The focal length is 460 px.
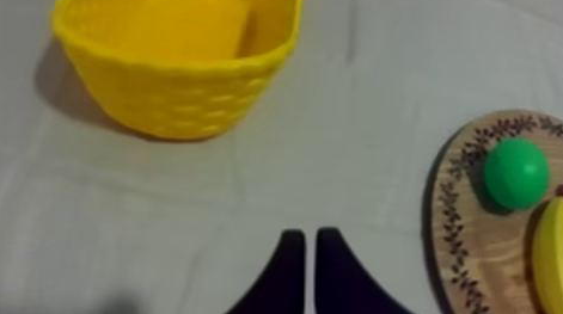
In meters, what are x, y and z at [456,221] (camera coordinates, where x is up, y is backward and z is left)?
(-0.059, -0.398, -0.159)

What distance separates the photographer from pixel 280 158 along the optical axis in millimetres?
414

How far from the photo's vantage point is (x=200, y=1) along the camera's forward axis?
0.491m

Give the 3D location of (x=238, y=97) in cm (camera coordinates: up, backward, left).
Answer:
(4.5, -34.5, 3.2)

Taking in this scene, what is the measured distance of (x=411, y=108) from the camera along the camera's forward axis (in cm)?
47.1

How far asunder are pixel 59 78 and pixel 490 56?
50.6 centimetres

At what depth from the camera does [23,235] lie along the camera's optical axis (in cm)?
33.3

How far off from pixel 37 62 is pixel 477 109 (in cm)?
48.0

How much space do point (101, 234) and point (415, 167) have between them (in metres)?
0.292

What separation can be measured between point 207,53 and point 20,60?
0.201 metres

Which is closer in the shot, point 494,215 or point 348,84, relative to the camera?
point 494,215

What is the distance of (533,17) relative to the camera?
613 millimetres

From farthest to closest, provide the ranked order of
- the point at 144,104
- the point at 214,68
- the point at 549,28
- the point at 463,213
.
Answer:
the point at 549,28, the point at 463,213, the point at 144,104, the point at 214,68

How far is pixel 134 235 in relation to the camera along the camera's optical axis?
1.160ft

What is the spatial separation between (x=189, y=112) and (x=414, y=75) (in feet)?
0.883

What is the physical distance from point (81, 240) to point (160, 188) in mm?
81

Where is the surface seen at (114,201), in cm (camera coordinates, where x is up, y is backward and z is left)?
(-3.6, -36.5, 13.9)

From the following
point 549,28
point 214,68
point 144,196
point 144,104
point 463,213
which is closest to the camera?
point 214,68

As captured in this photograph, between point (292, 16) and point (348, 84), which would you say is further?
point (348, 84)

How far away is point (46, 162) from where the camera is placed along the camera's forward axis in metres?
0.370

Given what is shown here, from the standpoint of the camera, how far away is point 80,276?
0.327 m

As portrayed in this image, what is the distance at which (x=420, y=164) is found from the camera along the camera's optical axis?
43.7 cm

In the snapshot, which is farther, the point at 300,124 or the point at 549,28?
the point at 549,28
